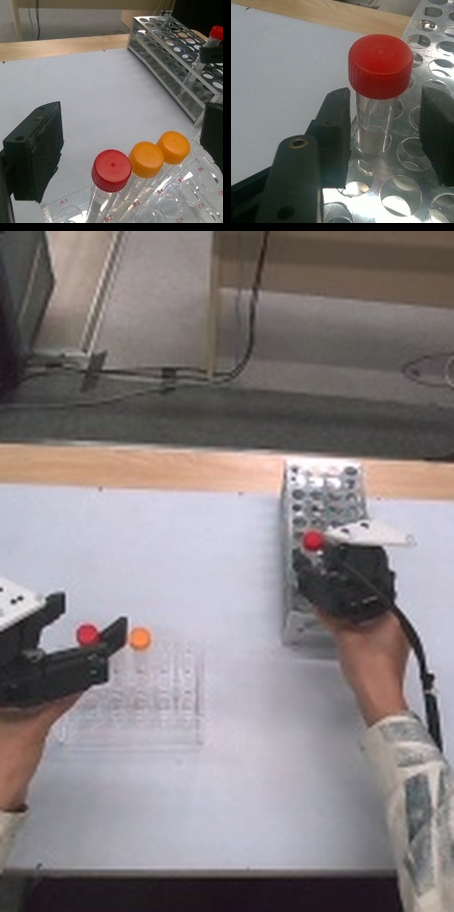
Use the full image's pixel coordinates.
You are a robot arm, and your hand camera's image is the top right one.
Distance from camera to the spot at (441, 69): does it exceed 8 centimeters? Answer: Yes
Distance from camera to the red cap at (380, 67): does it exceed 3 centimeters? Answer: Yes
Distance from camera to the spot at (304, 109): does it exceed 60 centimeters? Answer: No
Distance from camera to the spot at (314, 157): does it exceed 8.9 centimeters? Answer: No
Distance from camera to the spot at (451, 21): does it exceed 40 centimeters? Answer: No
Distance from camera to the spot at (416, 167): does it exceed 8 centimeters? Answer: Yes
